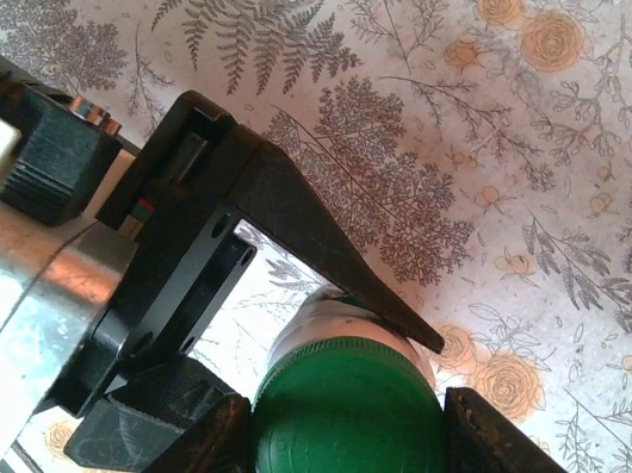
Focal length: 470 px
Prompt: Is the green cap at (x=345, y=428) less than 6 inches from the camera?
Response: yes

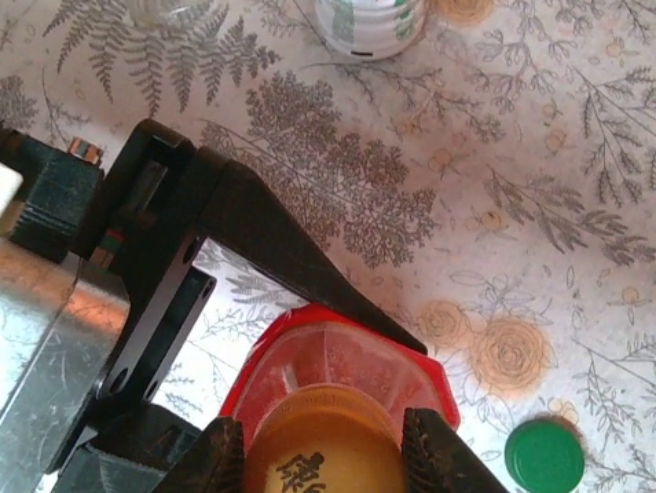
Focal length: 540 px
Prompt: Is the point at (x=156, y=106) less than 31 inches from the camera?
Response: yes

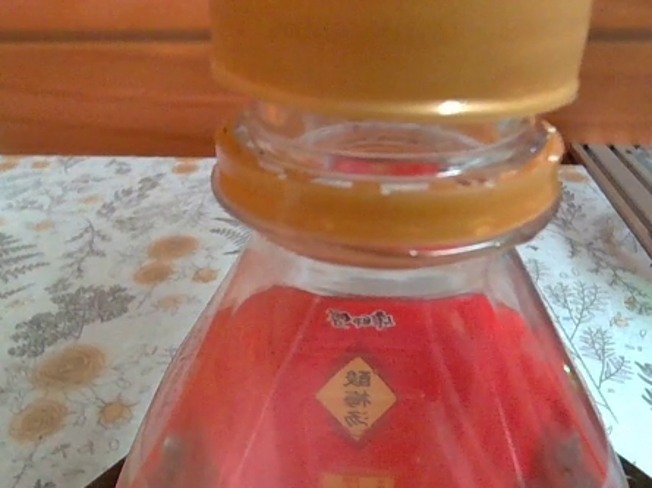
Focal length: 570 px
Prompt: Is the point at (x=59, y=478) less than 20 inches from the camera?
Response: yes

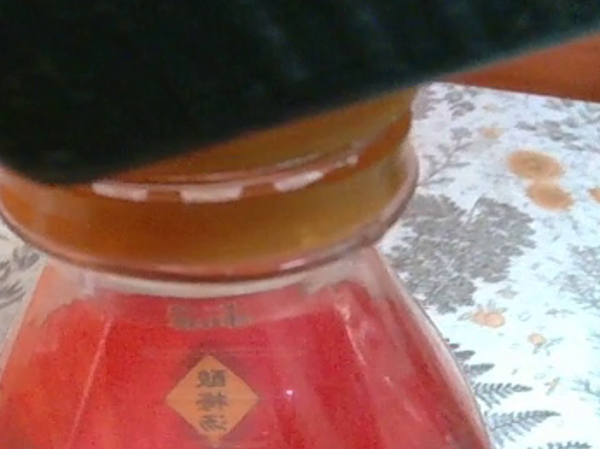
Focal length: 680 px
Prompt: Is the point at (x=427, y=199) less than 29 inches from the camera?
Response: yes

